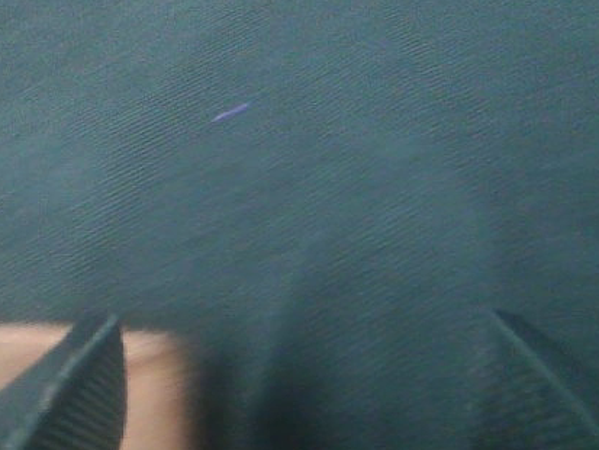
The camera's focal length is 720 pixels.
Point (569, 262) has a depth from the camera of 18.5 cm.
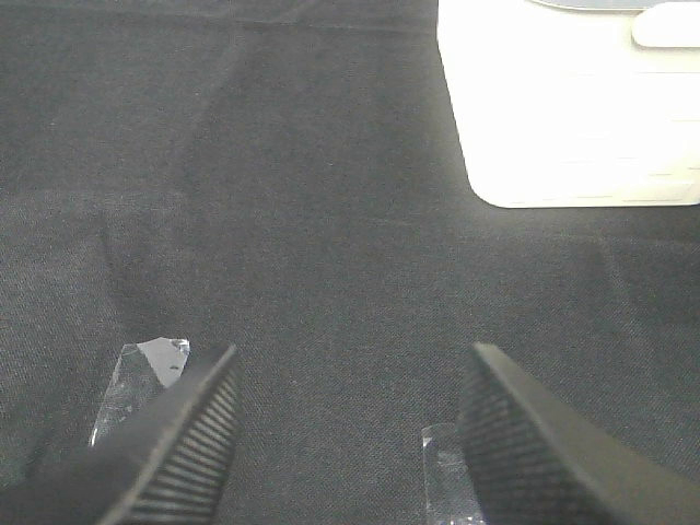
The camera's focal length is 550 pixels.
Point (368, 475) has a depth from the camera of 33.8 cm.
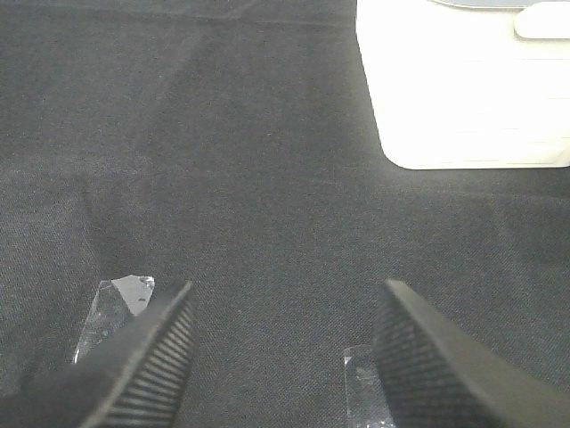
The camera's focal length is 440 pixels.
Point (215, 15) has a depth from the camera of 67.2 cm.
